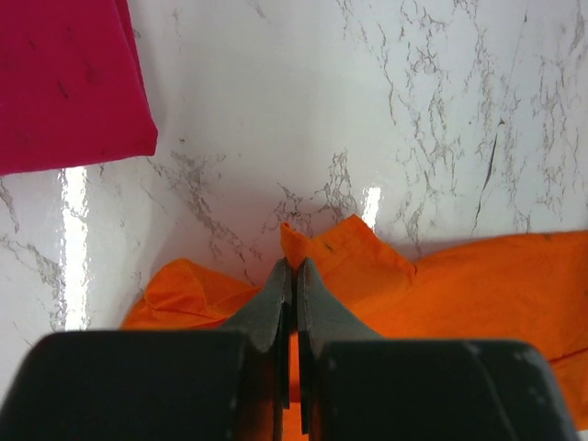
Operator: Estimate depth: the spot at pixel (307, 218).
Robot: roughly 26.3 centimetres
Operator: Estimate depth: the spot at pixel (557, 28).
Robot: roughly 30.9 centimetres
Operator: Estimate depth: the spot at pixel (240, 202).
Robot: roughly 24.1 centimetres
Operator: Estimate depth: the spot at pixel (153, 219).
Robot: roughly 22.3 centimetres
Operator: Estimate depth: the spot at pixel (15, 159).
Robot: roughly 15.4 centimetres
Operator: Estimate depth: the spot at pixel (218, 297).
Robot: roughly 23.8 centimetres
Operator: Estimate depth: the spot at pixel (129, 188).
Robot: roughly 21.3 centimetres
